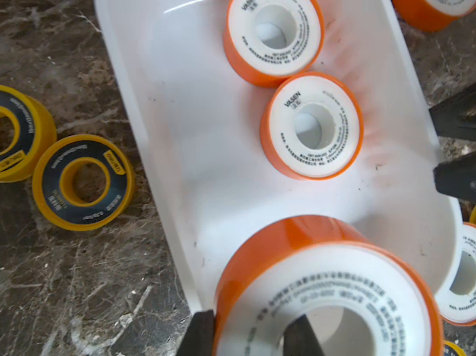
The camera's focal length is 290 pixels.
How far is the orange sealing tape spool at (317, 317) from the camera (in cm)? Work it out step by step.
Physical size ≈ 6.6 cm
Opposite edges: (215, 317), (439, 317)
Apparent size = 439 - 215 = 224 px
Distance from the camera = focal length × physical size / apparent size = 290 × 6.6 / 224 = 8.5 cm
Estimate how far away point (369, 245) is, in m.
0.08
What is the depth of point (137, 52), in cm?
19.3
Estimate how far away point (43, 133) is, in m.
0.18
